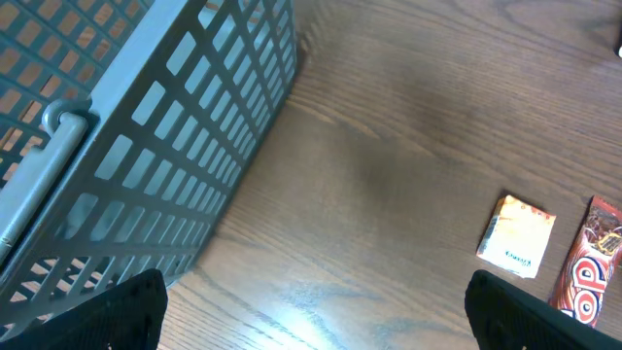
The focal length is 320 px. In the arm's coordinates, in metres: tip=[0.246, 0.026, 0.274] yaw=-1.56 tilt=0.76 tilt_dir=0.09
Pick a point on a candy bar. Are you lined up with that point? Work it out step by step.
Candy bar: at (593, 259)
Going straight down, the gripper lands at: (331, 276)
Offset right in the image ≈ 0.272 m
Offset up in the image ≈ 0.018 m
Image right, in the arm's axes = (cos(yaw), sin(yaw)) = (cos(-1.56), sin(-1.56)) = (0.011, -1.000)
Image up, in the arm's axes = (-sin(yaw), cos(yaw)) = (1.000, 0.011)
Move = offset right * image right + offset up * image up = 0.272 * (0.011, -1.000) + 0.018 * (1.000, 0.011) = (0.021, -0.272) m
New position = tip + move = (0.246, 0.026) + (0.021, -0.272) = (0.267, -0.246) m
Distance to move = sqrt(0.021^2 + (-0.272)^2) = 0.273 m
Lined up (within 0.02 m)? 0.273 >= 0.02, so no
